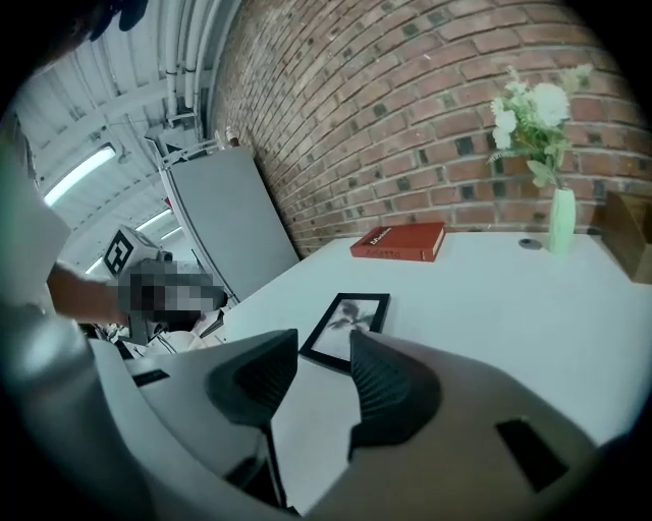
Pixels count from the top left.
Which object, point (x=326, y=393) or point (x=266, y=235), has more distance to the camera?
point (x=266, y=235)
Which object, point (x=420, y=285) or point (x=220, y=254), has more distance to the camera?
point (x=220, y=254)
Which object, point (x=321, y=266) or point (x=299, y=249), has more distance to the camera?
point (x=299, y=249)
